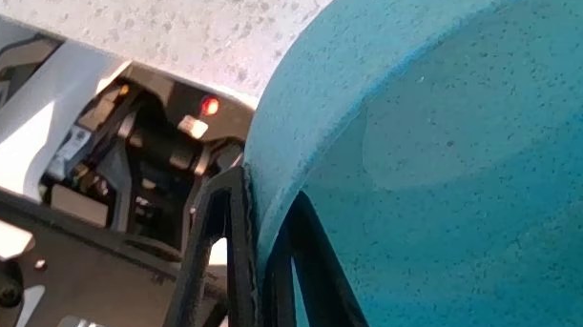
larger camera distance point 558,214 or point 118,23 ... Point 118,23.
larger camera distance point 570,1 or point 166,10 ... Point 166,10.
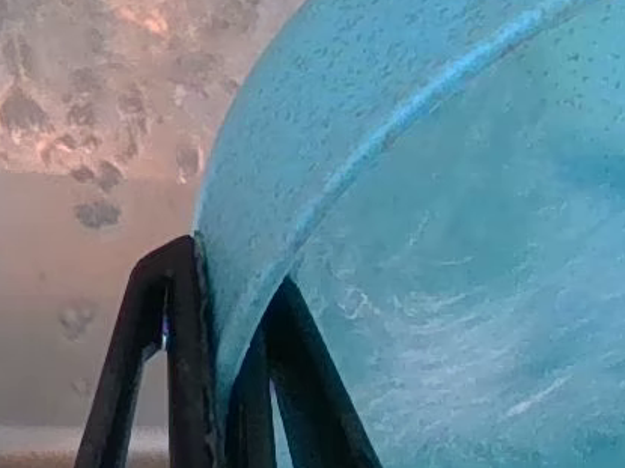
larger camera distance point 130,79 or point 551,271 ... Point 130,79.
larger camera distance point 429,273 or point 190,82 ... Point 190,82.
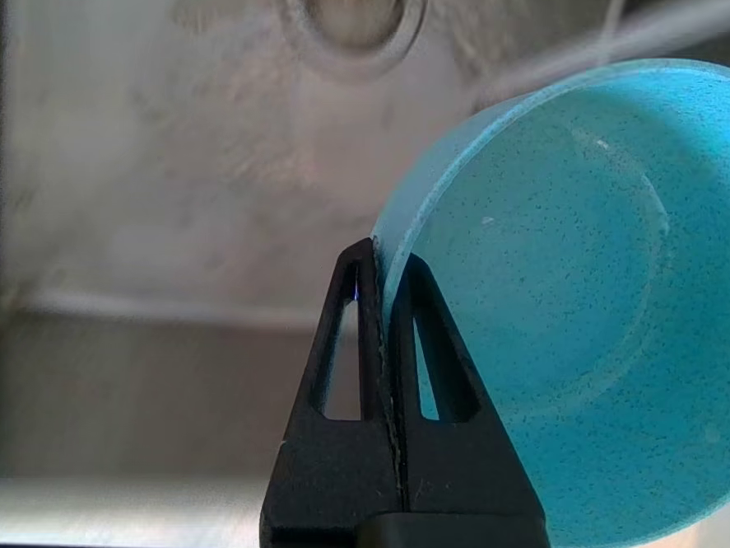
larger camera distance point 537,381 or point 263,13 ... Point 263,13.
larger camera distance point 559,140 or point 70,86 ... Point 70,86.
